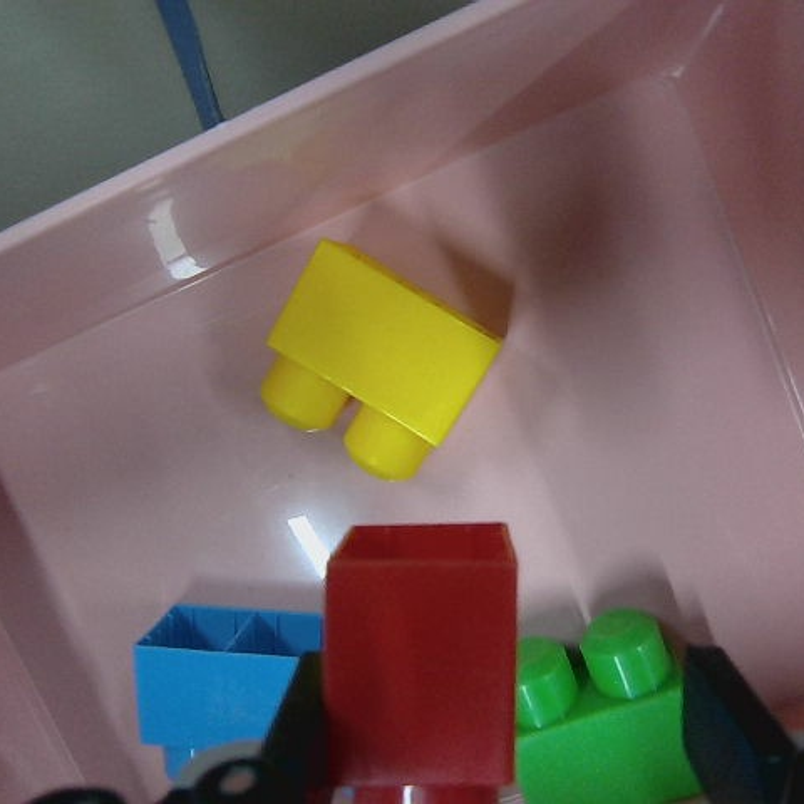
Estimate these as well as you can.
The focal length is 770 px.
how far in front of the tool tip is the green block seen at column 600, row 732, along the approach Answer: Roughly 0.08 m ahead of the tips.
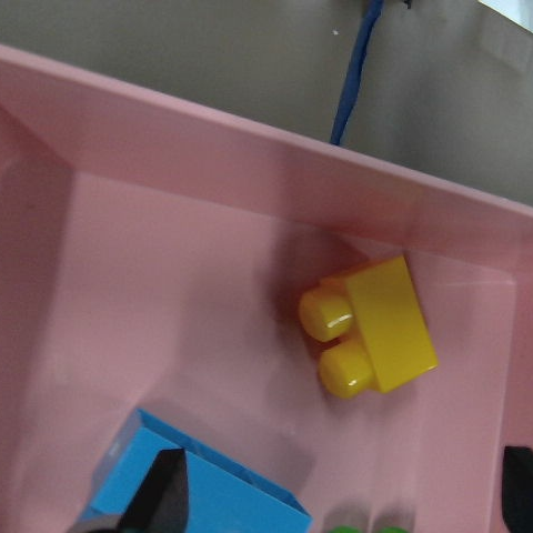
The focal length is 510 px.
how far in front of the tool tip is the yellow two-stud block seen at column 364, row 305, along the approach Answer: Roughly 0.11 m ahead of the tips.
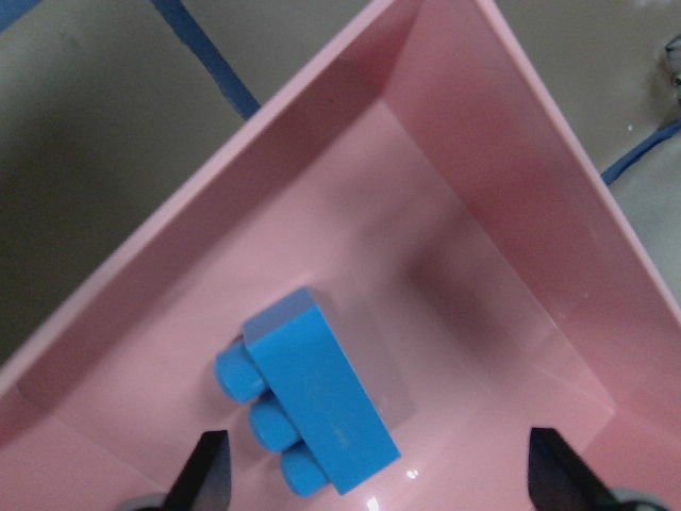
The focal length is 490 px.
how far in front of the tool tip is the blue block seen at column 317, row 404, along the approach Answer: Roughly 0.07 m ahead of the tips.
